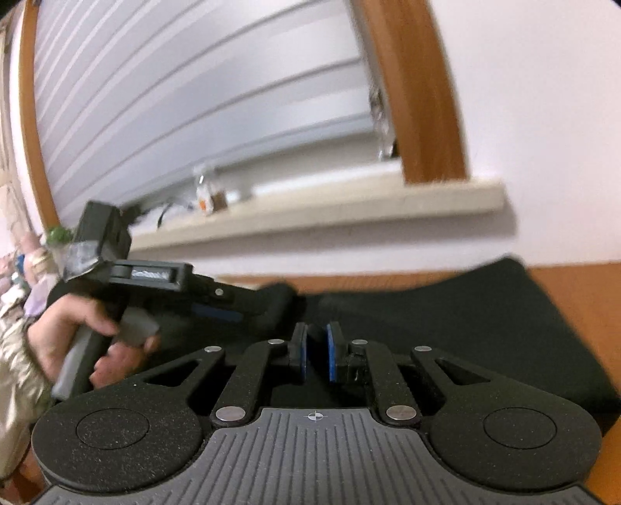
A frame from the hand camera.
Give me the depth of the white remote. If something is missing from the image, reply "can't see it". can't see it
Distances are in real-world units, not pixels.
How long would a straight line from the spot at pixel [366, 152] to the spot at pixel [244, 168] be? 0.224 meters
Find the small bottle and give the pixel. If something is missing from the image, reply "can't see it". [206, 194]
